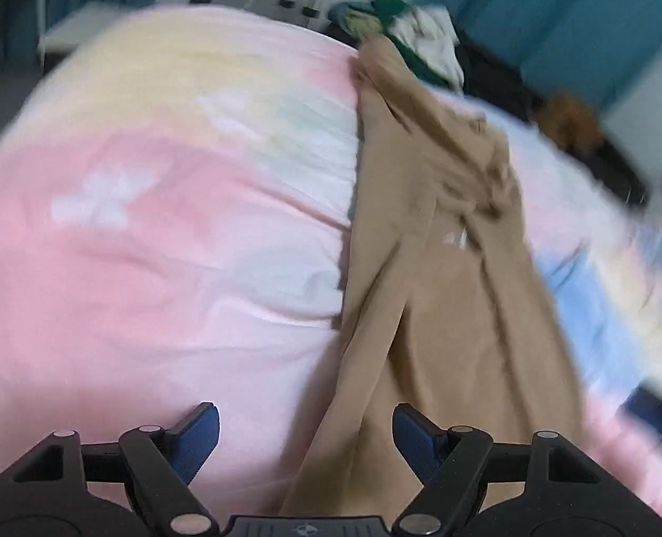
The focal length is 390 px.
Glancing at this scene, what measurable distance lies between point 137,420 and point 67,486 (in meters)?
0.115

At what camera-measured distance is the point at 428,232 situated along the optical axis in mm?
315

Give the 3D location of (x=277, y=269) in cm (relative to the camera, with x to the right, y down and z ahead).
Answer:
(-3.5, 0.1, 25.8)

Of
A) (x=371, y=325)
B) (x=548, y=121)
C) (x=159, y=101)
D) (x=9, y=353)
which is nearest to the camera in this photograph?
(x=9, y=353)

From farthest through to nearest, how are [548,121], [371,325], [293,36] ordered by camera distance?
1. [548,121]
2. [293,36]
3. [371,325]

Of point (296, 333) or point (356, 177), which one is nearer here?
point (296, 333)

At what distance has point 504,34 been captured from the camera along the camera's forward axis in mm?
1474

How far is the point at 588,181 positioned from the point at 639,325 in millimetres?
495

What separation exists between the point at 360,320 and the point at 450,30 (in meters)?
1.397

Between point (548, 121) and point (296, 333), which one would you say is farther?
point (548, 121)

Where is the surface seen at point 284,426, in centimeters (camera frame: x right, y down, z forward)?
(-2.4, 8.2, 19.1)

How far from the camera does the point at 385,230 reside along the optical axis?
0.301 metres

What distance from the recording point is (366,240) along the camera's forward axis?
0.945 feet

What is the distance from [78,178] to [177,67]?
189 mm

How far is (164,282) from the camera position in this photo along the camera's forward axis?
21.2 cm

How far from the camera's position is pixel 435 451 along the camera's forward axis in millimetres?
96

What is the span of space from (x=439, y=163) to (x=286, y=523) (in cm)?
41.1

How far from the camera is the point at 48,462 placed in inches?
2.61

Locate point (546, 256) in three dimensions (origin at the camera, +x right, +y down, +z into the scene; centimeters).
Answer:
(29.9, -2.4, 48.7)

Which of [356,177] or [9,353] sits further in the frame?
[356,177]

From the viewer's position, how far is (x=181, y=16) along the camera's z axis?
0.422 m

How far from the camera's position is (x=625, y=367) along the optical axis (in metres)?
0.445

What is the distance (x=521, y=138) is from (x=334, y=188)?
61.0cm
